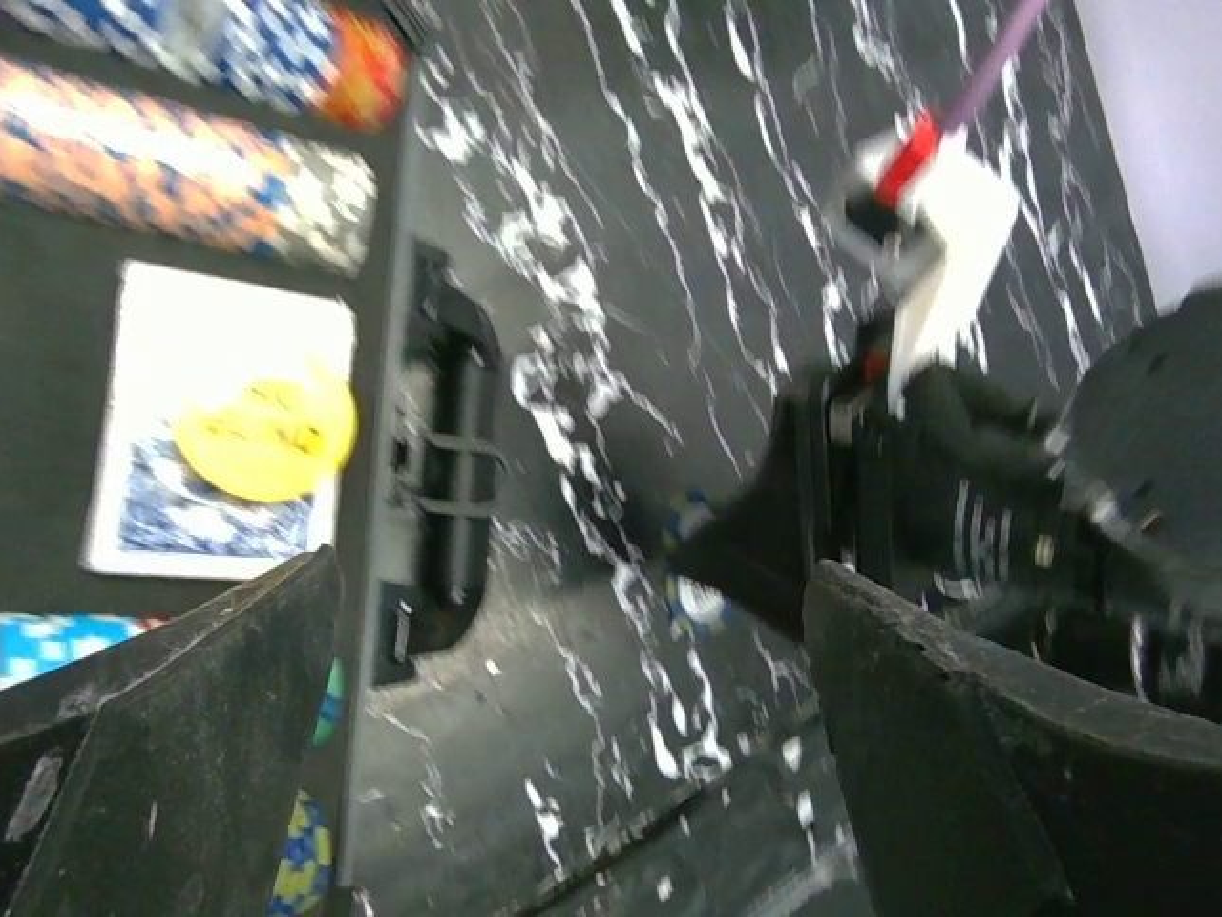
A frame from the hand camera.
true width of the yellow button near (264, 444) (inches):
1.9
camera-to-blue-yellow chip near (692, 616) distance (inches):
15.7
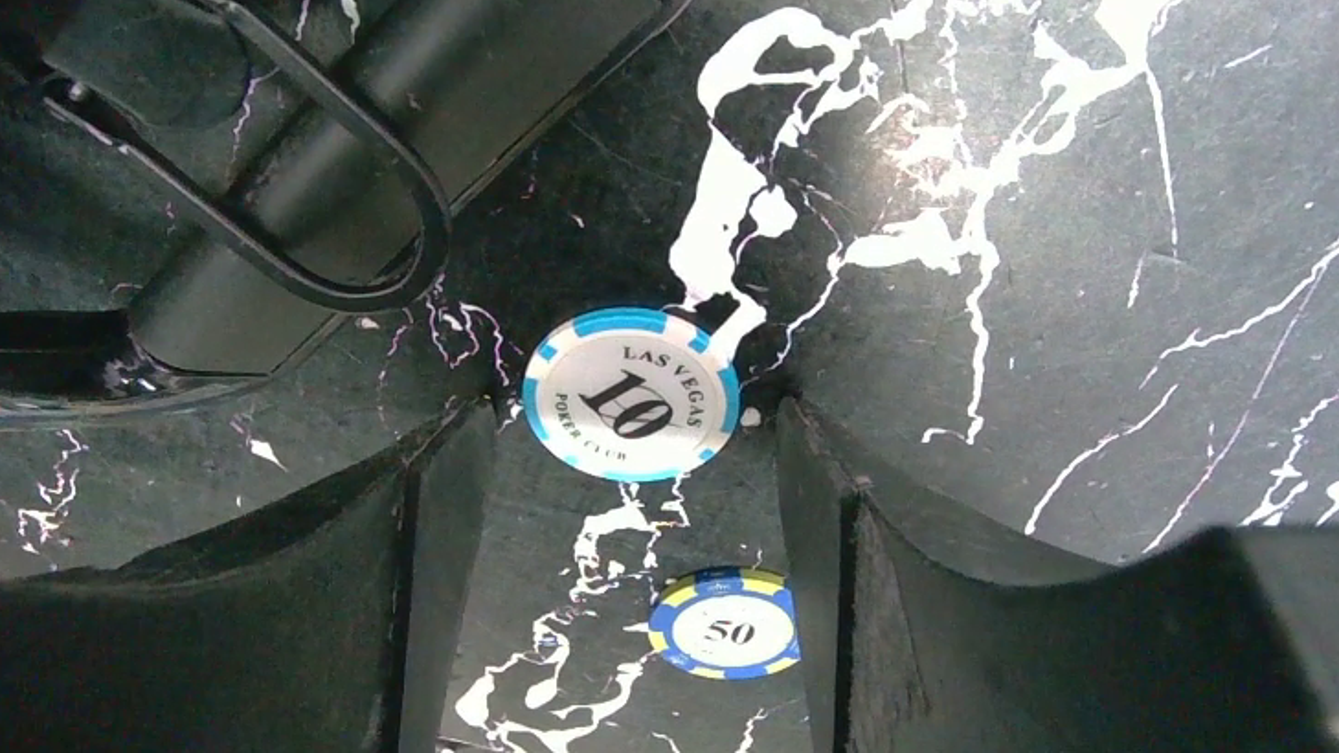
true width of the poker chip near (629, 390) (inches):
1.6
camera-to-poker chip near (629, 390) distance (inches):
5.7
